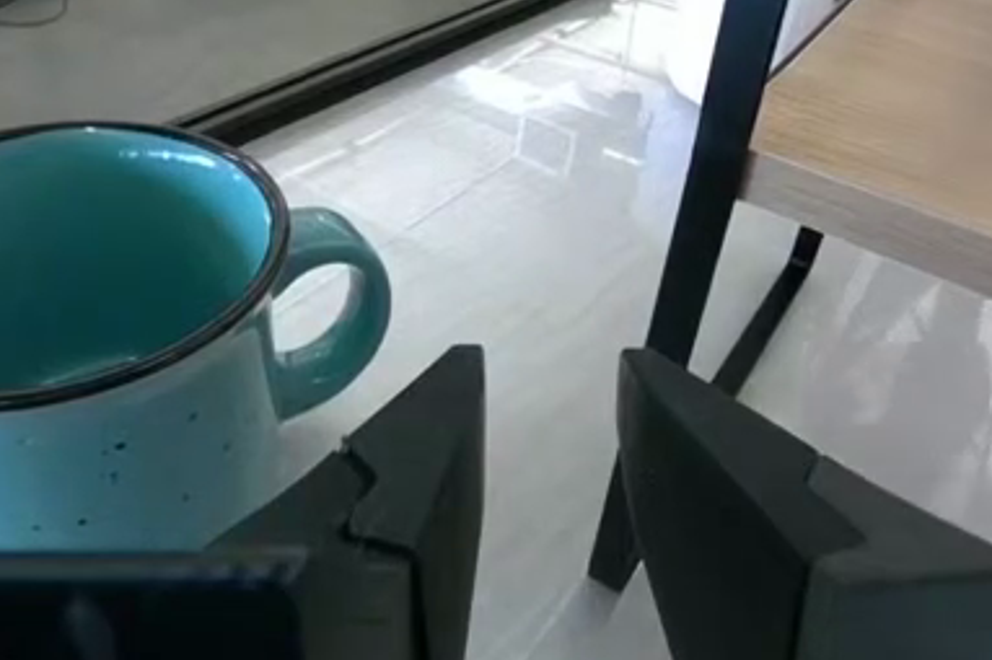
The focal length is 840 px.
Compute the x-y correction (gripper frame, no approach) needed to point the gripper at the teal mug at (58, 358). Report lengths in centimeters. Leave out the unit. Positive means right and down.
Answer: [-13.8, 6.5]
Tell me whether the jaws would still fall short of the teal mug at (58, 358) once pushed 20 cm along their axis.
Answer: No
